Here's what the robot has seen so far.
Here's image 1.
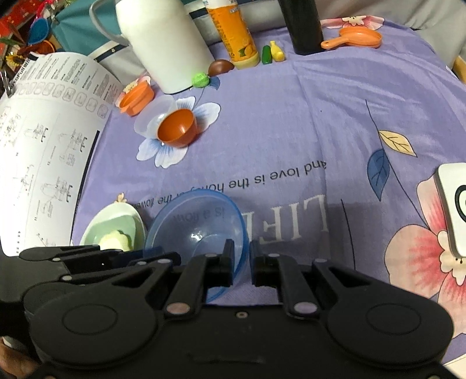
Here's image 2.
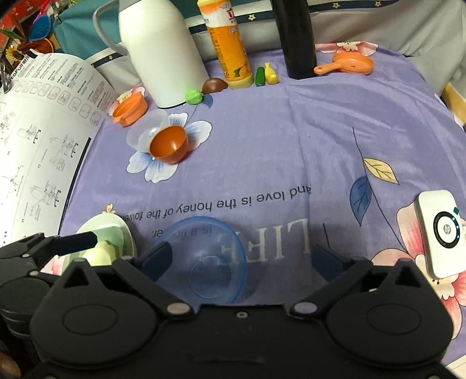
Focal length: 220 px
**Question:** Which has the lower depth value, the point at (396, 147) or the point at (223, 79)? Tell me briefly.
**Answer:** Should be the point at (396, 147).

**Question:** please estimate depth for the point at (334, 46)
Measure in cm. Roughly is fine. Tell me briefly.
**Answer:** About 39 cm from the camera.

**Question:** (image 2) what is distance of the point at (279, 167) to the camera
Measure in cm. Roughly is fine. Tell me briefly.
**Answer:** Close to 27 cm.

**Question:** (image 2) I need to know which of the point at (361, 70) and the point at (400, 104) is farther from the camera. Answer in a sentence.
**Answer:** The point at (361, 70) is the more distant one.

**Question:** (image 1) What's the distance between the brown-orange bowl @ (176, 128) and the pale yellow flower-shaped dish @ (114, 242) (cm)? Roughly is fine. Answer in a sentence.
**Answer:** The distance is about 20 cm.

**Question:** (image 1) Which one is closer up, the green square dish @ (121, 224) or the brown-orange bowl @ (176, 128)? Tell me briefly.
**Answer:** Looks like the green square dish.

